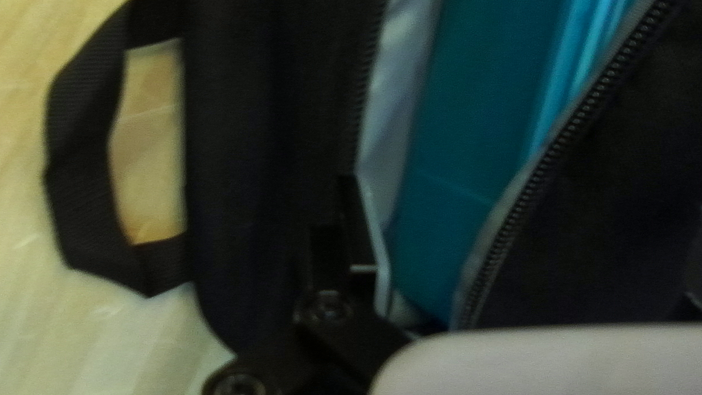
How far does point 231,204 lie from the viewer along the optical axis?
232mm

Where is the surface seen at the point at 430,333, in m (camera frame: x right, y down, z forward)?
(0.039, 0.068, 0.303)

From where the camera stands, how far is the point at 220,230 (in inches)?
9.24

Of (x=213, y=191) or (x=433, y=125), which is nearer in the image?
(x=213, y=191)

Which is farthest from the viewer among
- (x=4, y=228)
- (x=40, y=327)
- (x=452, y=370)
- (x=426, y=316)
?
(x=426, y=316)

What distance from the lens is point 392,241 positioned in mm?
304

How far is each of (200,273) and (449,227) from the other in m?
0.112

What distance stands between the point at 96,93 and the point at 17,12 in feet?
0.107

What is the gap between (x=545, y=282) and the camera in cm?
24.2

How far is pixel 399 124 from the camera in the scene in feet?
0.900

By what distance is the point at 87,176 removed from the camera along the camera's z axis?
0.200 metres

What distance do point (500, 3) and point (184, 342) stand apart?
19.5 centimetres

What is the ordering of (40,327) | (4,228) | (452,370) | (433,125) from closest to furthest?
(452,370)
(4,228)
(40,327)
(433,125)

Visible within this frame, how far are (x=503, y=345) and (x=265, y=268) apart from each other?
169 mm

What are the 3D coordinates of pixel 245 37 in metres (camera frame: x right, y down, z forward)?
(-0.038, -0.057, 0.211)

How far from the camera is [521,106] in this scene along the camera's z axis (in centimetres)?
24.1

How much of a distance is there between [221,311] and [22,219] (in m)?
0.090

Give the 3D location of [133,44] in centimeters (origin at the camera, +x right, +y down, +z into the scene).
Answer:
(-7.5, -5.3, 19.9)

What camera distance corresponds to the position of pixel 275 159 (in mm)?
231

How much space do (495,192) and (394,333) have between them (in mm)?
158

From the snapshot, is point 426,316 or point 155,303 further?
point 426,316

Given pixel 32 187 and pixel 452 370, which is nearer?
pixel 452 370

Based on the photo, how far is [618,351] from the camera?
90mm
